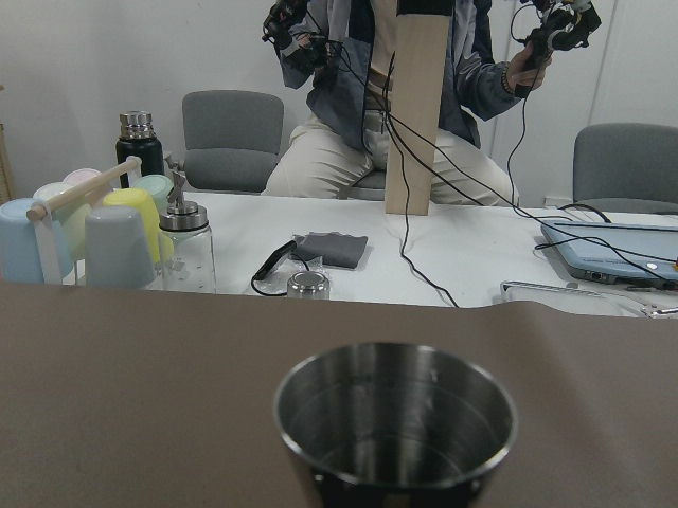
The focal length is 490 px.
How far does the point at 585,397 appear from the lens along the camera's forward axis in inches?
14.50

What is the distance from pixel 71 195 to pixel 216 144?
1685mm

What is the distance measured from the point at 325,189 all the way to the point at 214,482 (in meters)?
1.02

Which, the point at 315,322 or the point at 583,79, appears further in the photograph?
the point at 583,79

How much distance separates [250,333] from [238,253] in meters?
0.44

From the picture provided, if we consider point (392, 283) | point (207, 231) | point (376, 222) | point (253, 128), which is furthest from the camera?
point (253, 128)

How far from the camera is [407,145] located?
1020 millimetres

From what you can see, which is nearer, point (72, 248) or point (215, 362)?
point (215, 362)

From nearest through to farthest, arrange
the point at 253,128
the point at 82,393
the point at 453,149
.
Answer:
1. the point at 82,393
2. the point at 453,149
3. the point at 253,128

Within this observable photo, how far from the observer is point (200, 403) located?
1.140 feet

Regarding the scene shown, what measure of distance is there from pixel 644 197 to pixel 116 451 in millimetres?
1828

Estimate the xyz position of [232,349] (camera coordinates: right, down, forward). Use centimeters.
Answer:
(-8.9, 7.7, 41.0)

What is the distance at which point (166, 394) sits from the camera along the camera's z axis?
1.166ft

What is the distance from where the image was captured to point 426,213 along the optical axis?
1.08m

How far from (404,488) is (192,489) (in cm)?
16.0

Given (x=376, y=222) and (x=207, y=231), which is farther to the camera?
(x=376, y=222)

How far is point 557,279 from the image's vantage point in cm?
80.1

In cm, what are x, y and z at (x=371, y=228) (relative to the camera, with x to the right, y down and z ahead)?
(6.4, -5.8, 99.3)

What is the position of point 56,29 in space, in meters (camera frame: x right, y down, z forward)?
(-1.218, -0.982, 2.108)

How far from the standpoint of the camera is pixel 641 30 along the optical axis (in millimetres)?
2094

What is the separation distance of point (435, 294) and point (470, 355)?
0.33 metres

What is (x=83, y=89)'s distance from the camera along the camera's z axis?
2.21 m

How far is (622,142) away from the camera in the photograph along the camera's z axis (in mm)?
1608
